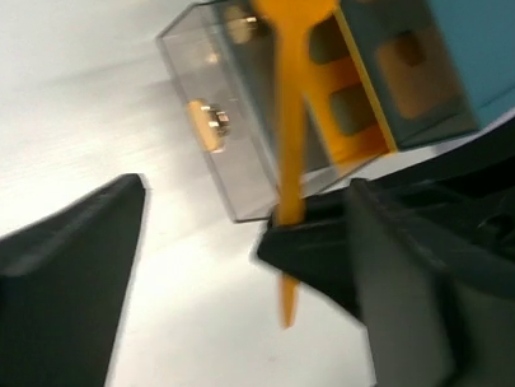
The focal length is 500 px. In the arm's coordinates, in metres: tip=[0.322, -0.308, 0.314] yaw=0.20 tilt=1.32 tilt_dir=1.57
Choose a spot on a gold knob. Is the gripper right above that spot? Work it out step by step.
Gold knob: at (210, 121)
Going straight down, the gripper lands at: (7, 262)
Error right in the picture: about 0.085 m
Error up in the picture: about 0.093 m
Picture right, in the arm's axes = (cos(yaw), sin(yaw)) = (cos(0.20), sin(0.20)) = (0.980, 0.199)
Picture up, in the arm's axes = (-sin(yaw), cos(yaw)) = (-0.199, 0.980)
Move = error right * picture right + error up * picture up = 0.085 * (0.980, 0.199) + 0.093 * (-0.199, 0.980) = (0.065, 0.108) m
Goal = tip + move = (0.322, -0.308) + (0.065, 0.108) = (0.387, -0.200) m
Length of the move = sqrt(0.065^2 + 0.108^2) = 0.126 m
Lined up (within 0.02 m)? 0.126 >= 0.02, so no
